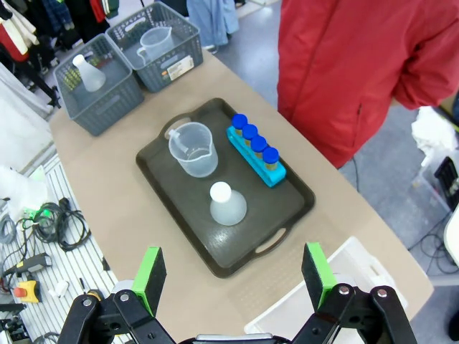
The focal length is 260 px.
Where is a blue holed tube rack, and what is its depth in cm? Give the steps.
Pixel: (262, 157)
Edges: (232, 121), (282, 179)
Span in pixels = √((282 - 232)² + (179 - 121)²) = 77 px
Real span ≈ 17.0 cm
Distance = focal length × real span / span in pixels = 260 × 17.0 / 77 = 57.4 cm
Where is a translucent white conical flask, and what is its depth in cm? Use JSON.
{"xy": [228, 204], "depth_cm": 51.5}
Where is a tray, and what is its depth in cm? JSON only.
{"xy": [225, 247], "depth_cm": 57.4}
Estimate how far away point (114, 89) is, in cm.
62.6
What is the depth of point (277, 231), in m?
0.572
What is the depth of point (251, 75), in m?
1.892
